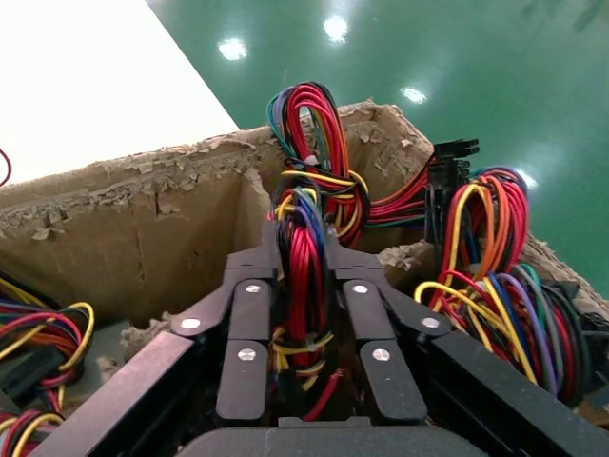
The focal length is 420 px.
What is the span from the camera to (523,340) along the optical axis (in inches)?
6.53

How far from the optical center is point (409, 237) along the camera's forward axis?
0.807 feet

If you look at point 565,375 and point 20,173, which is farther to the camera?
point 20,173

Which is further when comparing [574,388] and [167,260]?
[167,260]

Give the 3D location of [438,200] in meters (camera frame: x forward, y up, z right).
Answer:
(0.213, 0.014, 0.066)

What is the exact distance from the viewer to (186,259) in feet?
0.880

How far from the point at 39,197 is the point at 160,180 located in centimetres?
5.7

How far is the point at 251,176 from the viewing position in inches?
9.06

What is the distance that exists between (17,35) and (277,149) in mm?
649

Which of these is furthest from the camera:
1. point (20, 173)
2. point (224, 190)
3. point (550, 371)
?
point (20, 173)

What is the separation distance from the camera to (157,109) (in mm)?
592

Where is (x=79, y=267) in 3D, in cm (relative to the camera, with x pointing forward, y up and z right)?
(22.6, -2.2, -12.9)

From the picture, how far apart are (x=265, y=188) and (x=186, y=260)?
0.074 metres

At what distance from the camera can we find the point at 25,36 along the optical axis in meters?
0.626

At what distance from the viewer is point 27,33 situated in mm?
632

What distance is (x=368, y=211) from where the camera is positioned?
239 mm

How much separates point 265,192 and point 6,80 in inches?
22.07

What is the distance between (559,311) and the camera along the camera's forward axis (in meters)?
0.169

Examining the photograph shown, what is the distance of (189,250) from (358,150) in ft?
0.411

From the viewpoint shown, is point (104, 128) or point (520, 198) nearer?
point (520, 198)

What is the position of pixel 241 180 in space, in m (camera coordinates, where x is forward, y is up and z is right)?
(0.237, 0.028, -0.037)

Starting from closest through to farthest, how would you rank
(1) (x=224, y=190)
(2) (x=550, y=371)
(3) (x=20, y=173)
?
1. (2) (x=550, y=371)
2. (1) (x=224, y=190)
3. (3) (x=20, y=173)
